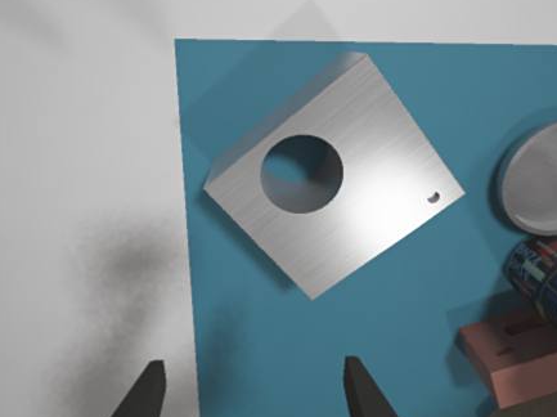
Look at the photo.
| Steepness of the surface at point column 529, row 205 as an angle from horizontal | 0 deg |
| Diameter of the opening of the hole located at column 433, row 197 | 0.3 inches |
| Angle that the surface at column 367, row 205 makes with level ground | 0 deg |
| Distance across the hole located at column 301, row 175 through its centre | 1.7 inches |
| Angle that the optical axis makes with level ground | 66 deg |
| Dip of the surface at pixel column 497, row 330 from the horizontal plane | 90 deg |
